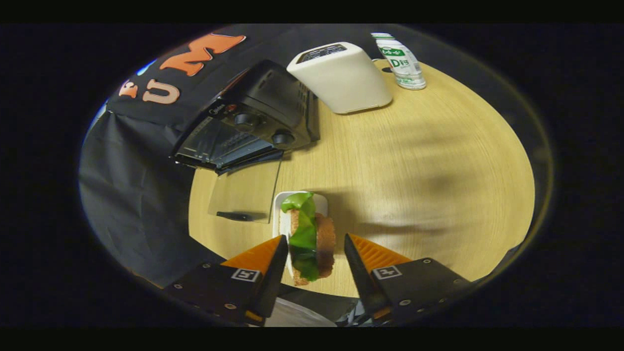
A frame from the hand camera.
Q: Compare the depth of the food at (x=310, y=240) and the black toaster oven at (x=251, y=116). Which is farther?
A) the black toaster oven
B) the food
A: A
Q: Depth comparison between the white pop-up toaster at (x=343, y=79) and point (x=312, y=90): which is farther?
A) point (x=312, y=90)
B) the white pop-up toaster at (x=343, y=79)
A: A
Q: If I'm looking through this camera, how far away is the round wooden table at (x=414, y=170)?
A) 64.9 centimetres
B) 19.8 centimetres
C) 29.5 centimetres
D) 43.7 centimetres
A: B
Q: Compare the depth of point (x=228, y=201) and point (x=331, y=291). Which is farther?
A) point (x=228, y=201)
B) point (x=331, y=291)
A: A
